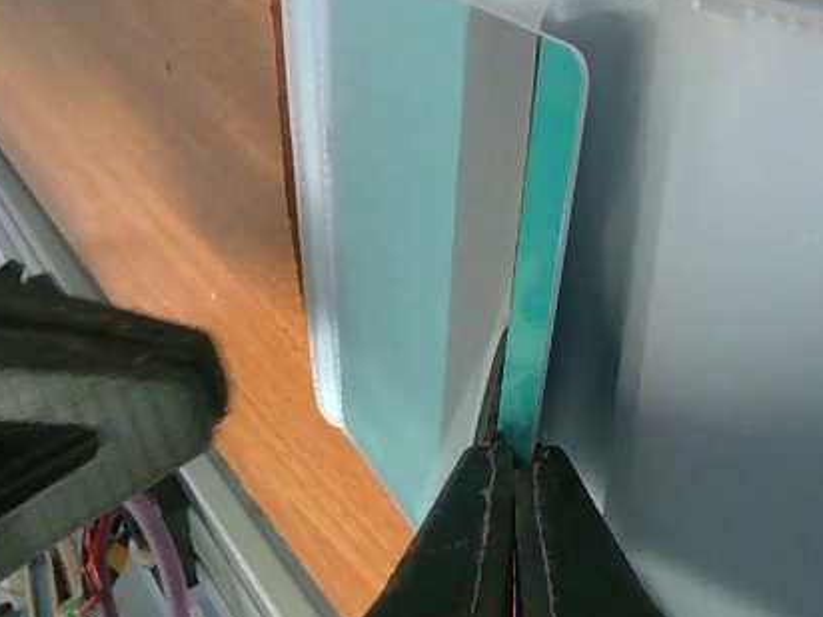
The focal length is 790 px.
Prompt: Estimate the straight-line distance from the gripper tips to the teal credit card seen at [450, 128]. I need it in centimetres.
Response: 4.4 centimeters.

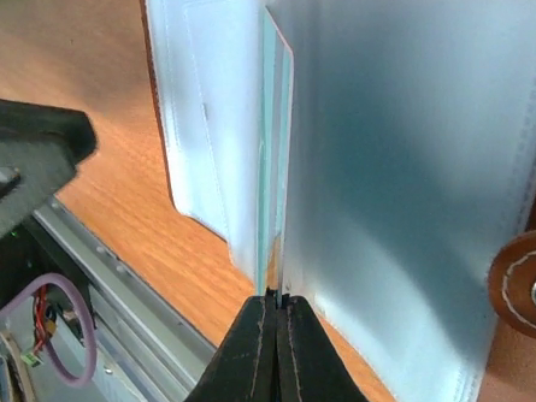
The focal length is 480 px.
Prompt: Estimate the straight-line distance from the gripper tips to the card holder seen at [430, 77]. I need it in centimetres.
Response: 5.8 centimeters.

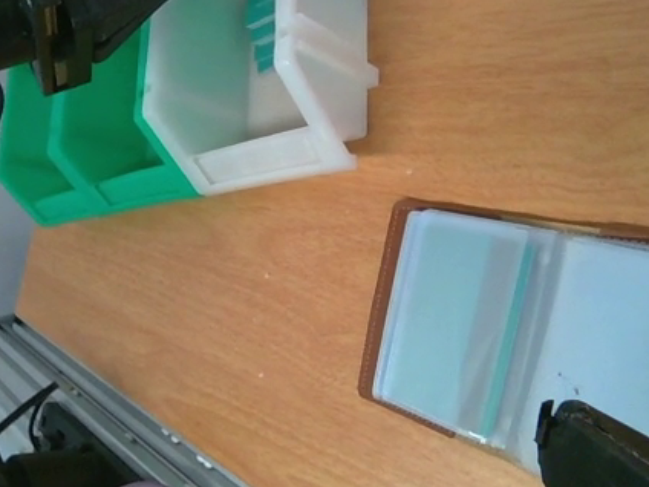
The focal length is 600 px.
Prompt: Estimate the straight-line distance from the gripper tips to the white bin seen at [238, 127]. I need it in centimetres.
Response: 32.6 centimeters.

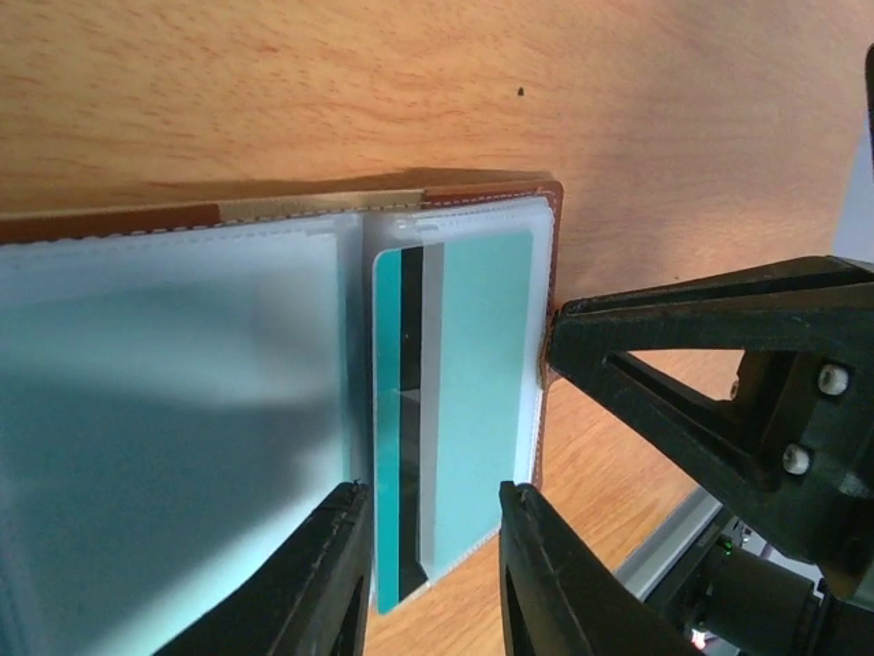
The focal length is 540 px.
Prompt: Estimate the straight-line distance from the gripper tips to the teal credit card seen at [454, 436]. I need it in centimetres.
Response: 3.5 centimeters.

